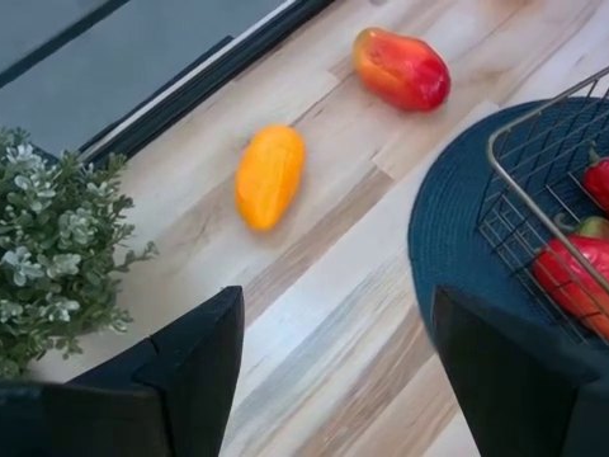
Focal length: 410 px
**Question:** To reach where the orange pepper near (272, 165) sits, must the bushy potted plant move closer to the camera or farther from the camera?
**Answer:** Farther

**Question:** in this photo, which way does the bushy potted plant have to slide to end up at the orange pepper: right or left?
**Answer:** Right

